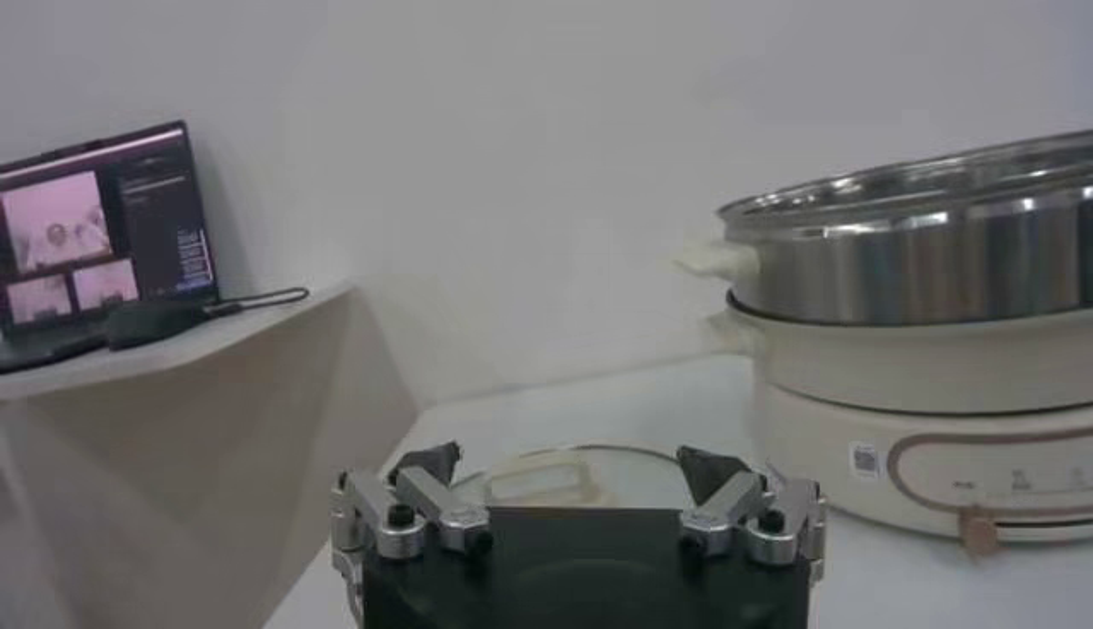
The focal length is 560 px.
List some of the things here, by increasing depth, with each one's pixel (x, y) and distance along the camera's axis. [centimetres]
- stainless steel steamer pot: [1005, 231], 28.6 cm
- white electric cooker: [917, 337], 31.8 cm
- black laptop: [87, 229], 80.4 cm

